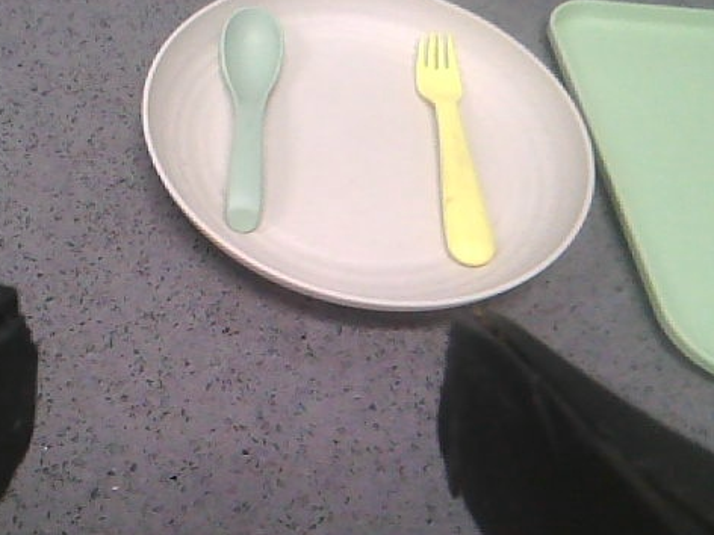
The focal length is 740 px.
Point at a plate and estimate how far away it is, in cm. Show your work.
Pixel: (348, 235)
Endpoints: (144, 88), (589, 199)
Apparent size = √((589 − 144)² + (199 − 88)²) = 459 px
Physical size ≈ 22.0 cm
Depth = focal length × physical size ÷ apparent size = 740 × 22.0 ÷ 459 = 35.5 cm
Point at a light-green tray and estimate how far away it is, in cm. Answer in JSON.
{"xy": [651, 71], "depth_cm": 45.8}
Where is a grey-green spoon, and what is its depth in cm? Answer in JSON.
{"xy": [250, 49], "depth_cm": 41.5}
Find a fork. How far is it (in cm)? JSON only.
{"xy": [469, 235], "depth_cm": 35.2}
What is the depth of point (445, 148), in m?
0.39
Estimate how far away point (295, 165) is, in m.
0.39
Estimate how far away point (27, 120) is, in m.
0.39
